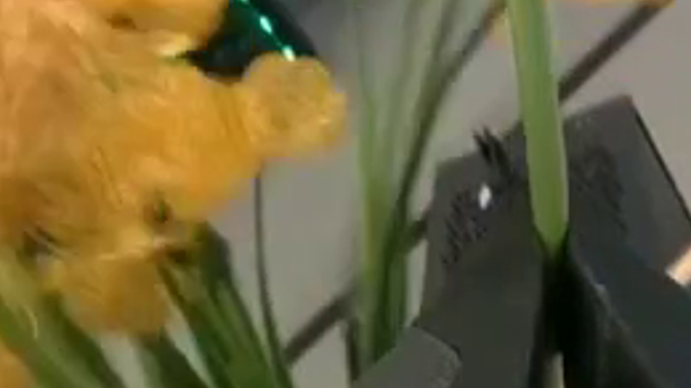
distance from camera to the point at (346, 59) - 254 cm
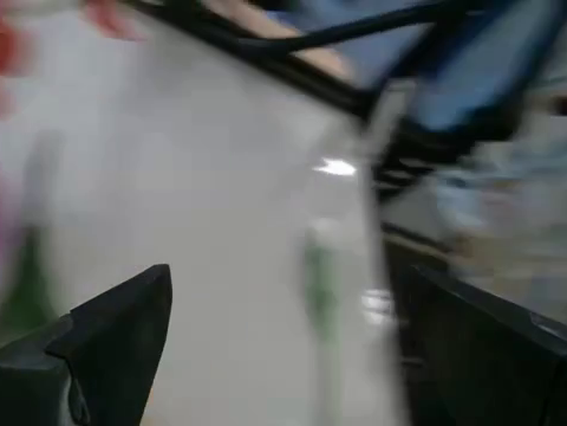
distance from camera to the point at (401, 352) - 50 cm
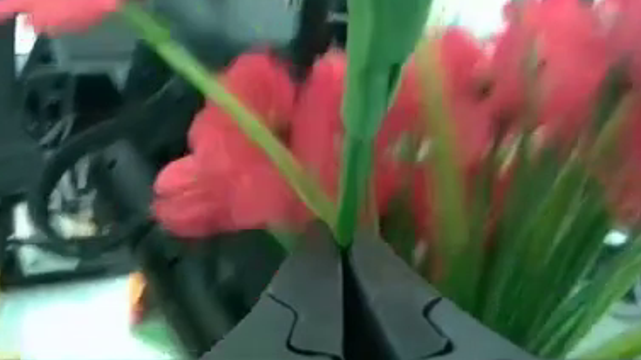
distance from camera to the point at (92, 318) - 42 cm
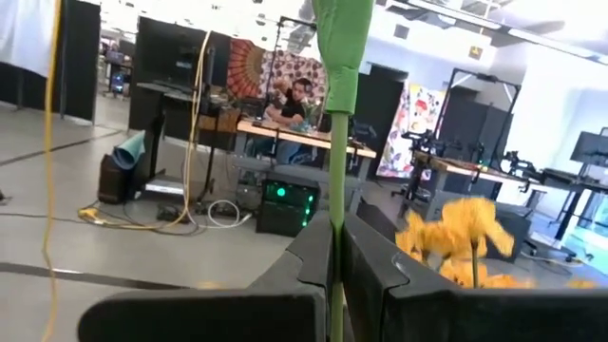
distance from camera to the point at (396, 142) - 381 cm
